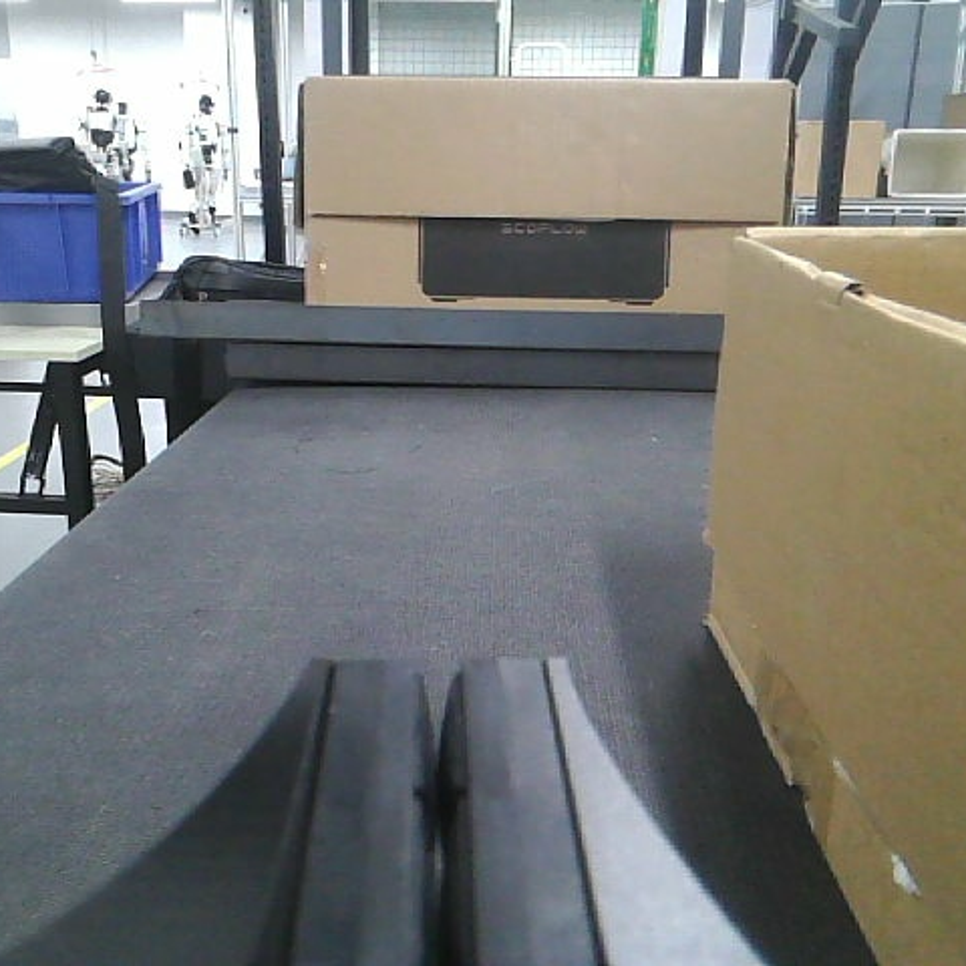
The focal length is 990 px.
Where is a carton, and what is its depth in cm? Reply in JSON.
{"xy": [469, 192], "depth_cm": 98.8}
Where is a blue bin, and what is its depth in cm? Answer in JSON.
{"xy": [35, 240], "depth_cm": 152.0}
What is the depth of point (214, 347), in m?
1.079
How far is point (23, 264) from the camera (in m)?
1.526
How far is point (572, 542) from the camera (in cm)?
62.5
